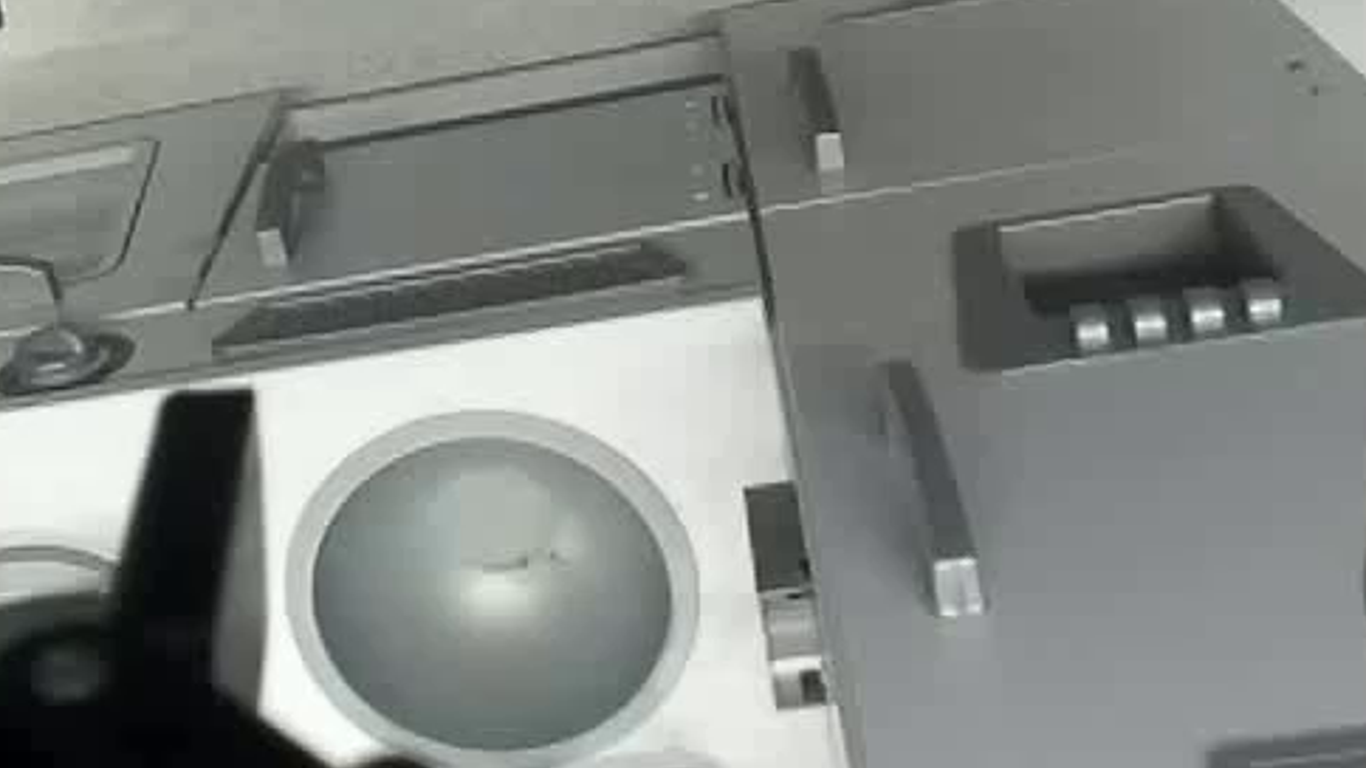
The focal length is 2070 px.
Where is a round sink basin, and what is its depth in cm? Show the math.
Position in the image: (492, 588)
Opposite edges: (304, 527), (684, 654)
Size in pixels = √((684 - 304)² + (654 - 527)²) = 401 px
Real size ≈ 16.2 cm
Depth = focal length × real size / size in pixels = 2070 × 16.2 / 401 = 83.6 cm
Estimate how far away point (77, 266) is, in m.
0.965
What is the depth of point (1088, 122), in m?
0.883
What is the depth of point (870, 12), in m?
1.104
